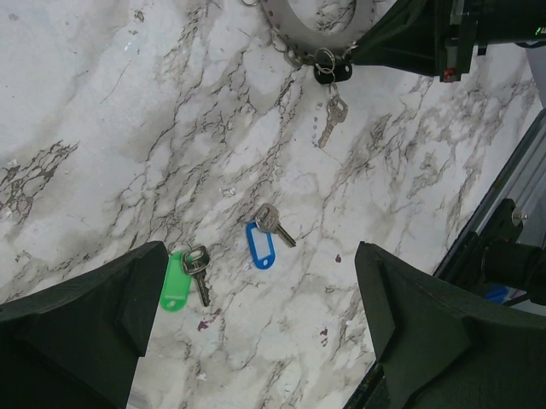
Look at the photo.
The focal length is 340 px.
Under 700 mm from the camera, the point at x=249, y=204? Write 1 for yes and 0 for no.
1
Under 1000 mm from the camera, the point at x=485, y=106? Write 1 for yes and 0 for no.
1
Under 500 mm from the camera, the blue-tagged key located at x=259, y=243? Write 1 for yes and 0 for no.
1
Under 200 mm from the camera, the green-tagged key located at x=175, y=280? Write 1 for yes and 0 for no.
0
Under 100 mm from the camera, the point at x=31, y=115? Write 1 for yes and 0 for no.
0
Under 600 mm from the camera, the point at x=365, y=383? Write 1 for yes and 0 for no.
1
